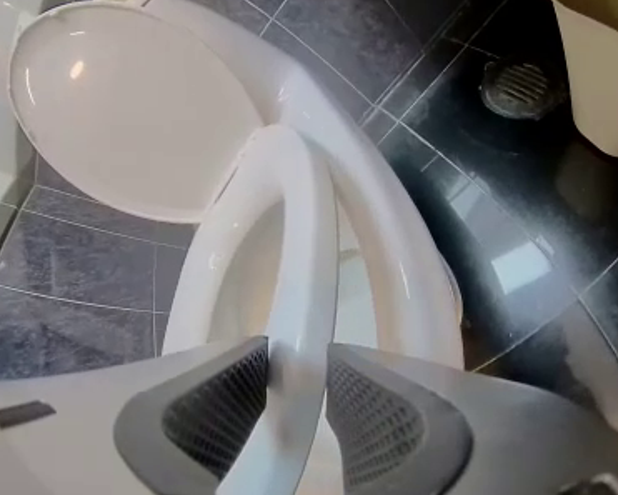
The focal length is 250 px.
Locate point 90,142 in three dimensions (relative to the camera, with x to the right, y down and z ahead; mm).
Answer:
(-371, -168, 318)

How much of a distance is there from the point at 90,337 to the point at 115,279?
16.9 centimetres

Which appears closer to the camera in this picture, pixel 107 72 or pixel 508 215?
pixel 107 72

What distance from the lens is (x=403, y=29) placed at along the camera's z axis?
0.51m

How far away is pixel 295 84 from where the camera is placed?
357 mm

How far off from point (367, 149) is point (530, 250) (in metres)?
0.40

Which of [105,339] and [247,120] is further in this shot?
[105,339]

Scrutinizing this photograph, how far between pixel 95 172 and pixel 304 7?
56.0cm

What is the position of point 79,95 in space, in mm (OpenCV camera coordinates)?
(-359, -225, 260)

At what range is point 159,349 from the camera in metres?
0.54

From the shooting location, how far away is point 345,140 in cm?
25.6

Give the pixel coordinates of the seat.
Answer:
(307, 227)

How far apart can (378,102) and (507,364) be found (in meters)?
0.74

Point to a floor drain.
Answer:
(523, 87)

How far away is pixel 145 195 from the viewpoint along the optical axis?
0.41m

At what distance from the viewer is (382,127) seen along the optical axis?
67.5 centimetres

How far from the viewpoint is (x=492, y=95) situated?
44.8 centimetres

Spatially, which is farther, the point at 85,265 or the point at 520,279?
the point at 85,265

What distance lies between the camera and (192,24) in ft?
0.82
